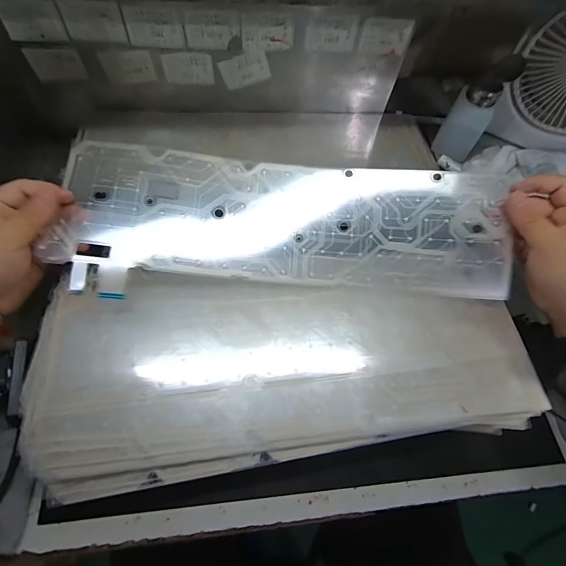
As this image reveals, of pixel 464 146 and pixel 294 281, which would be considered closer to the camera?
pixel 294 281

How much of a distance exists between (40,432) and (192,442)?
0.391ft

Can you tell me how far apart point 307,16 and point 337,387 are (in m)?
0.40

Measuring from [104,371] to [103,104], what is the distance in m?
0.36

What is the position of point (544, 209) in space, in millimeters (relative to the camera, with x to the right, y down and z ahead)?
(251, -70, 328)

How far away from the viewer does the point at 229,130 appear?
0.46m

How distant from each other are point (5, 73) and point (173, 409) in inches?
16.81

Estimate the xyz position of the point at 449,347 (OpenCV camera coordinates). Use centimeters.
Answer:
(15.7, 6.1, 32.2)

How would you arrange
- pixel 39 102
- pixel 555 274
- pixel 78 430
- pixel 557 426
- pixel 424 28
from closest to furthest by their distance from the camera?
pixel 78 430
pixel 555 274
pixel 557 426
pixel 39 102
pixel 424 28

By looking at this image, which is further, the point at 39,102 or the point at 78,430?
the point at 39,102

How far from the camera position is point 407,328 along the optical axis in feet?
1.08

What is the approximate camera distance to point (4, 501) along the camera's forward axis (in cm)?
28.0

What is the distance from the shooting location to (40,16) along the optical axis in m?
0.36

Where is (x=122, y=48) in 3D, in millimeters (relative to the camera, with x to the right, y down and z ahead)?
(-185, -270, 395)

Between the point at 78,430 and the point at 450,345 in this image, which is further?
the point at 450,345

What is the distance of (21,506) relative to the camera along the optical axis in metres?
0.28

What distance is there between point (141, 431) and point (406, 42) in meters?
0.51

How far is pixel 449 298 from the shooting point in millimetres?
336

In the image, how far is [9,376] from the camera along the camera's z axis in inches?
11.78

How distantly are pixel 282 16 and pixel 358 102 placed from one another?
151 mm

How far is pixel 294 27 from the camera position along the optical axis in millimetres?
389

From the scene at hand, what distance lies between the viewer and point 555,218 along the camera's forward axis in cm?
32.0

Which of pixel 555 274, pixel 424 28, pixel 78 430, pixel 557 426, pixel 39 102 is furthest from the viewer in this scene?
pixel 424 28
